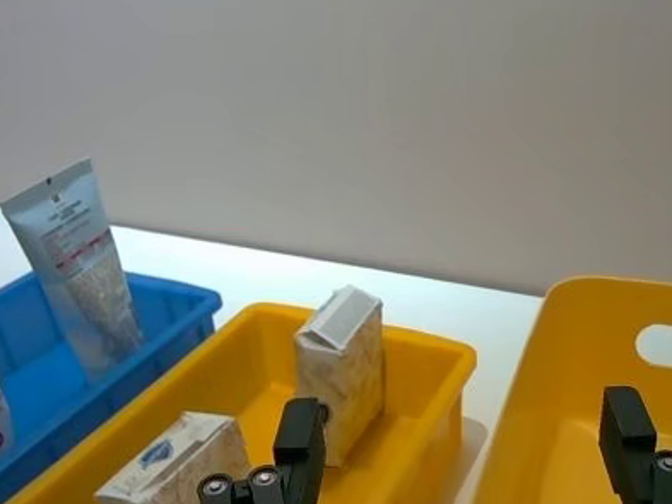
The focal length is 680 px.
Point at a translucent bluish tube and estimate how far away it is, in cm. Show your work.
Position in the image: (79, 262)
Edge pixels: (45, 291), (119, 255)
Size in pixels = √((119 − 45)² + (291 − 255)²) = 82 px
Real size ≈ 5.4 cm
Depth = focal length × real size / size in pixels = 680 × 5.4 / 82 = 44.8 cm
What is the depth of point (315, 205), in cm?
68.7
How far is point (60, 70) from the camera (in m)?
0.70
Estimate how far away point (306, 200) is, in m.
0.69
